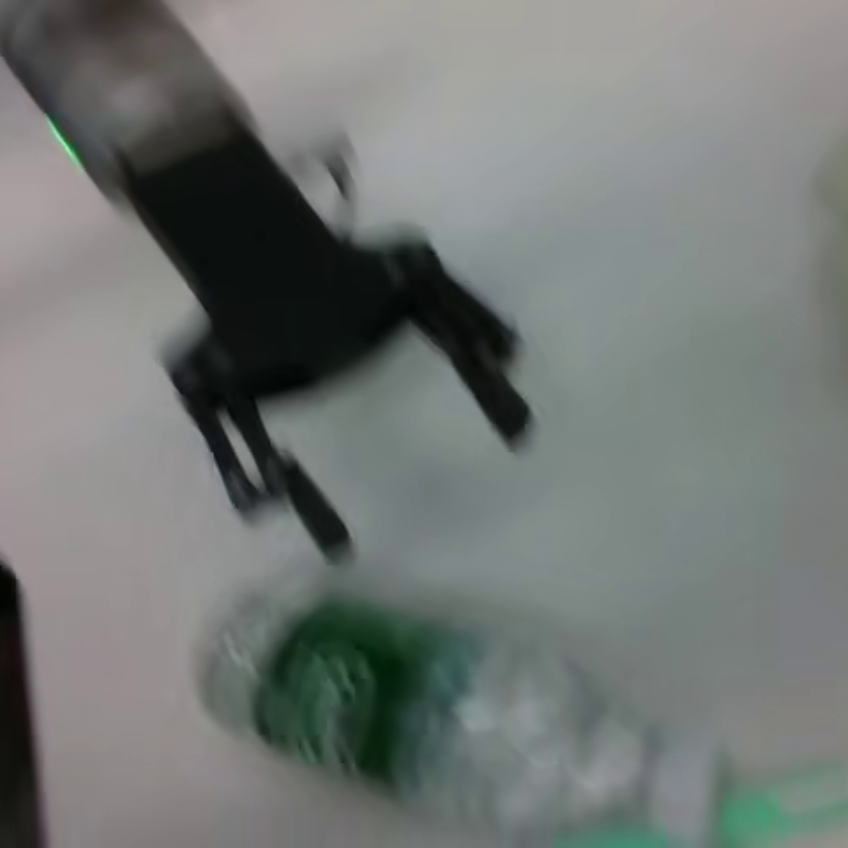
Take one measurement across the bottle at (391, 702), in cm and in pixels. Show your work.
Physical size ≈ 16.8 cm
Edges: (207, 649), (714, 796)
Size in the image = √((714 - 207)² + (796 - 649)²) = 528 px
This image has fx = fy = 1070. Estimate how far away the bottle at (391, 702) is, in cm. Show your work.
Depth = focal length · physical size / size in the image = 1070 · 16.8 / 528 = 34.0 cm
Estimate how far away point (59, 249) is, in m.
0.58
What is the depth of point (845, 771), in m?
0.34
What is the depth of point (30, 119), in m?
0.66
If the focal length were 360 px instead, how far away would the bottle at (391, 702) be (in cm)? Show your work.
Depth = focal length · physical size / size in the image = 360 · 16.8 / 528 = 11.5 cm
